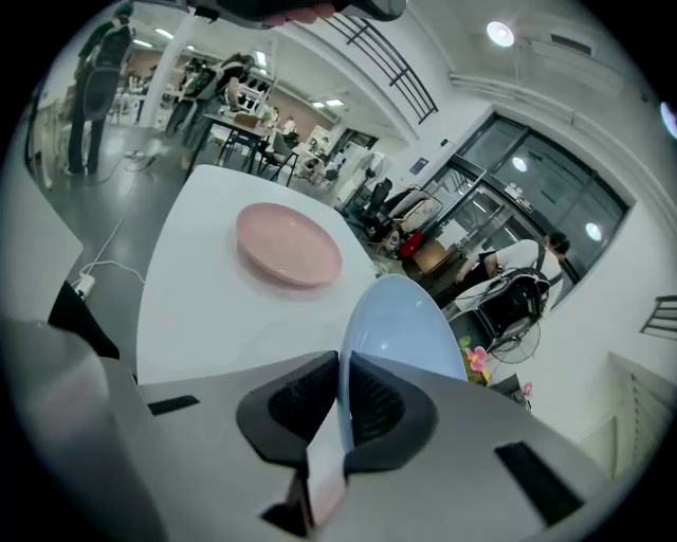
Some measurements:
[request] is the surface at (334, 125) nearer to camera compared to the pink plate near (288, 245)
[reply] no
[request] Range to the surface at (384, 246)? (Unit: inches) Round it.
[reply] ~149 in
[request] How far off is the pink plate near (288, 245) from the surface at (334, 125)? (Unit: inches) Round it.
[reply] ~311 in
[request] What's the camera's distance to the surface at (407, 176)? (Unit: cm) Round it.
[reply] ~365 cm
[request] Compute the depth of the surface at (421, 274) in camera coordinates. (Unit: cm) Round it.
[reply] ~348 cm
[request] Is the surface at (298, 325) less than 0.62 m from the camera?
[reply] yes
